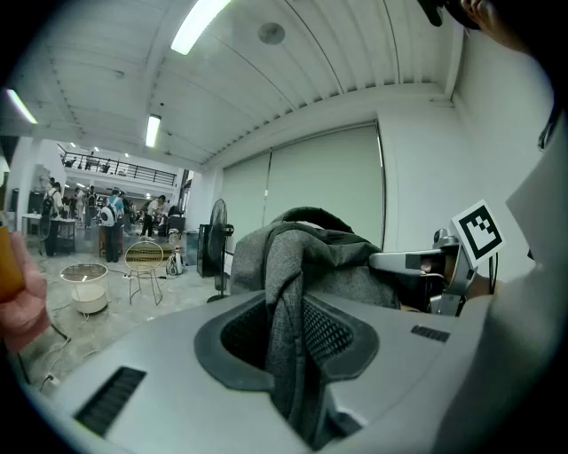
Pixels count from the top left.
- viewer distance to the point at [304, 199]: 2.13 m.
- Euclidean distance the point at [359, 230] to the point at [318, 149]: 1.49 m.
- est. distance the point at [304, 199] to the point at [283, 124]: 1.46 m.
